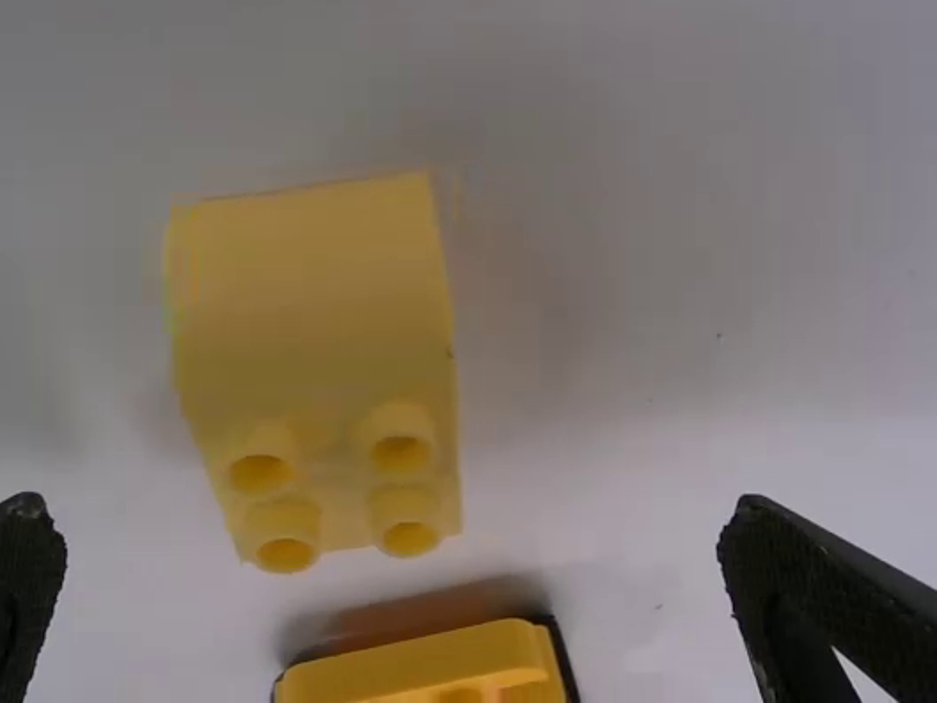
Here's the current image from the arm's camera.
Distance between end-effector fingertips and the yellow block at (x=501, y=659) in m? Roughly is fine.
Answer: ~0.05 meters
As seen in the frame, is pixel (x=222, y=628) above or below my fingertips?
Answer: below
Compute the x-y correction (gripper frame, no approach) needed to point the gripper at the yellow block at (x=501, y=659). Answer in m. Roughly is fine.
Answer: 0.02 meters right and 0.04 meters down
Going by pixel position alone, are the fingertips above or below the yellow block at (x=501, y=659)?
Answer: above
